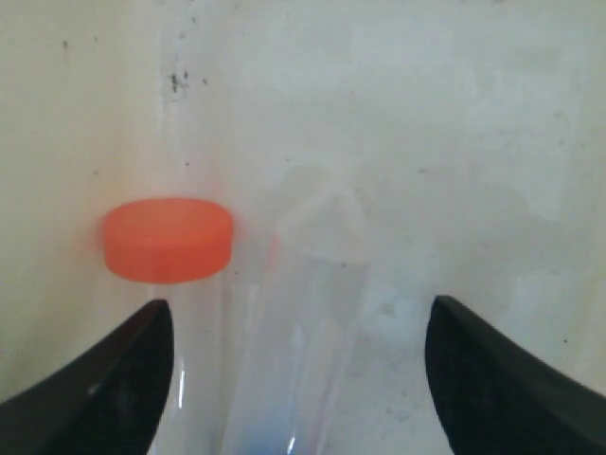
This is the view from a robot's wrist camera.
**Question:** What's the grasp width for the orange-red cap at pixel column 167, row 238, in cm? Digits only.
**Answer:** 3

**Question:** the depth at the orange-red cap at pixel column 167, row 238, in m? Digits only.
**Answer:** 0.12

